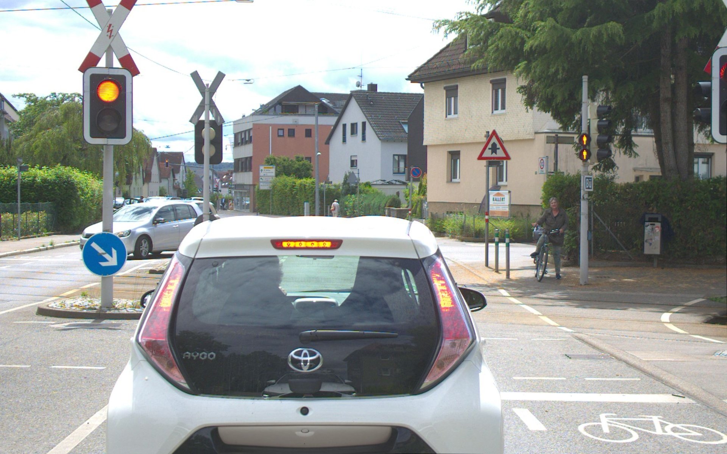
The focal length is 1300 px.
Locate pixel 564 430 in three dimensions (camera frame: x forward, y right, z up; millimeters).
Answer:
(9102, 1427, -1453)

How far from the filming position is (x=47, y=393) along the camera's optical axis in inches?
411

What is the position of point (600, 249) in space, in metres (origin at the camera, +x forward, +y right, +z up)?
(28.90, 5.33, -0.60)

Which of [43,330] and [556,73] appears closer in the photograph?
[43,330]

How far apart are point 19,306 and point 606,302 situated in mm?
9943

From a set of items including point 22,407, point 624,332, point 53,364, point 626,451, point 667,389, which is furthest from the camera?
point 624,332

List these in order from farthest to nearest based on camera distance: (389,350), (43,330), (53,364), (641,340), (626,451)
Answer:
(641,340), (43,330), (53,364), (626,451), (389,350)

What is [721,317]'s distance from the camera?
2027 centimetres

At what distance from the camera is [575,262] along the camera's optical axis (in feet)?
94.7

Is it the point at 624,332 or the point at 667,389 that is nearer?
the point at 667,389

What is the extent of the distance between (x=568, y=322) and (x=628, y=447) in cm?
1052

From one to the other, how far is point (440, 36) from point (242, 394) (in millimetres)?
22998

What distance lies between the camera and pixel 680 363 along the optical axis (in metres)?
13.2

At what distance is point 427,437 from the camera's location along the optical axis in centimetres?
501

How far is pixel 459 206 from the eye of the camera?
5697cm

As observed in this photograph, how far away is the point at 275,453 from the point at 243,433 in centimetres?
21

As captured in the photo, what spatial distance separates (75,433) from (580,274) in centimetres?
1984

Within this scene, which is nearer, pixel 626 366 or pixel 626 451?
pixel 626 451

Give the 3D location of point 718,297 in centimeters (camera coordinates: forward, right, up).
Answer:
(2319, 639, -133)

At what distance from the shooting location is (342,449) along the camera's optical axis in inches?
203

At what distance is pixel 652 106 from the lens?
28.6 m

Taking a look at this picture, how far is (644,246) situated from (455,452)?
29582mm

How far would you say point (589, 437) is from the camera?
28.7 feet
